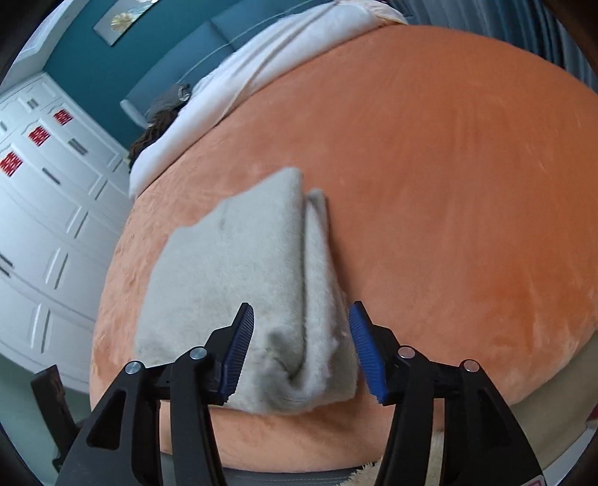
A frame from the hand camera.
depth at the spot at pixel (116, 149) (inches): 63.1
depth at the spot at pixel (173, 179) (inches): 27.7
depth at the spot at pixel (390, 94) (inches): 12.2
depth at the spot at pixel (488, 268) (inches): 5.2
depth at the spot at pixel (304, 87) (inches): 20.9
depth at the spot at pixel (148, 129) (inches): 38.3
